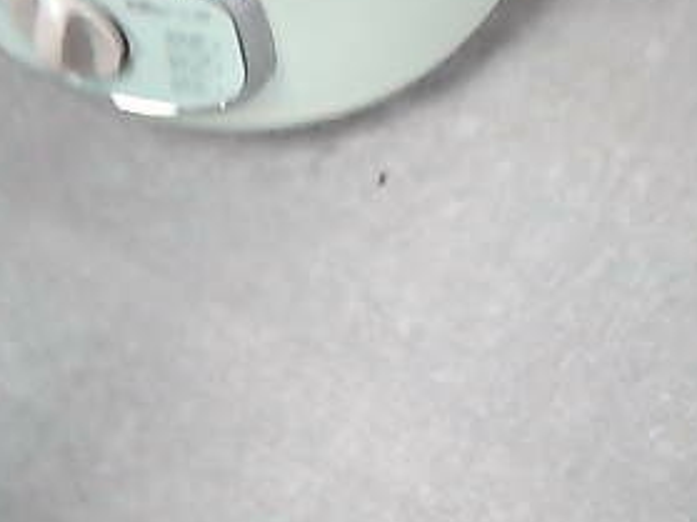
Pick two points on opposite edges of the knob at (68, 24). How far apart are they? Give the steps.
Real size: about 2.6 cm
Opposite edges: (42, 65), (84, 0)
Size in the image = sqrt((84 - 42)^2 + (65 - 0)^2) = 77 px
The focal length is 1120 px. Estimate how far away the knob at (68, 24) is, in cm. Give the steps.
Depth = focal length * real size / size in the image = 1120 * 2.6 / 77 = 37.8 cm
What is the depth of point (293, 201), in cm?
45.2
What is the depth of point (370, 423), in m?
0.428
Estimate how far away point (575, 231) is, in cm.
45.5
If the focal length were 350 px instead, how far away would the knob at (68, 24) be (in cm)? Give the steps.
Depth = focal length * real size / size in the image = 350 * 2.6 / 77 = 11.8 cm
